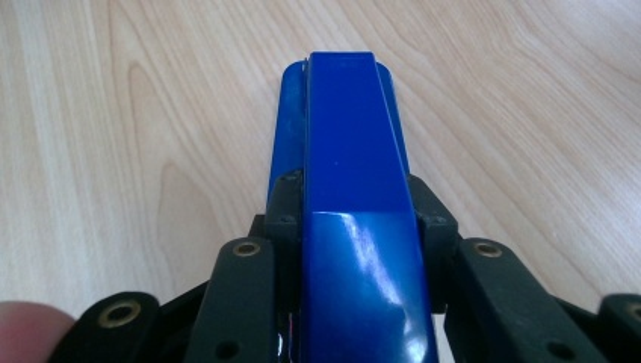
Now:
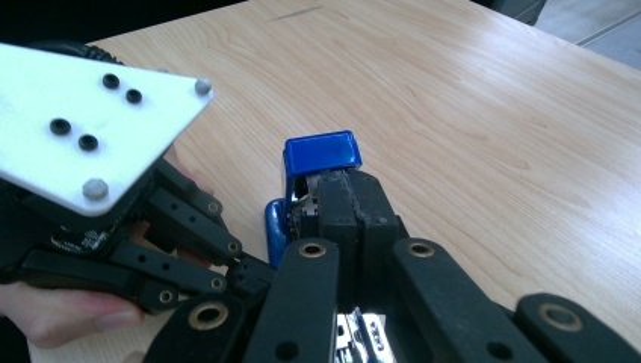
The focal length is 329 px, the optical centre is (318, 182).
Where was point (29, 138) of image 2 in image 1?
out of view
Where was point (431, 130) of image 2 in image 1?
[550, 54]
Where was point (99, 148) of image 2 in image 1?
out of view
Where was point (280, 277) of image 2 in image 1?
on the gripper
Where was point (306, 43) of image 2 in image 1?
out of view
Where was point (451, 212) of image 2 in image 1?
[554, 217]
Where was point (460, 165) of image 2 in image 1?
[590, 129]
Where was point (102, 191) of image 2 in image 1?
moved
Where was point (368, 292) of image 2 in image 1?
on the gripper
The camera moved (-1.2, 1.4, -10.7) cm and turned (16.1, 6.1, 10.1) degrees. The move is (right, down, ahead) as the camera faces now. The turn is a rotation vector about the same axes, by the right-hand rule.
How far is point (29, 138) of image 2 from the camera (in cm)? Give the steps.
In image 1: out of view, so can't triangulate
Depth ≈ 7.9 cm
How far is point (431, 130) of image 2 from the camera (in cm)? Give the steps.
In image 1: (550, 54)
Lens distortion: small
Without the rotation = (550, 54) rotated by (-16.1, -6.1, -10.1) degrees = (472, 126)
Disparity in x = 472 − 431 = 41 px
Pixels from centre = 472 − 318 = 154 px
Depth = (focal length × move right − pixels from centre × move ahead) ÷ disparity = (329 × (-1.2) − 154 × (-10.7)) ÷ 41 = (-394.8 − (-1647.8)) ÷ 41 = 1253 ÷ 41 = 30.6 cm
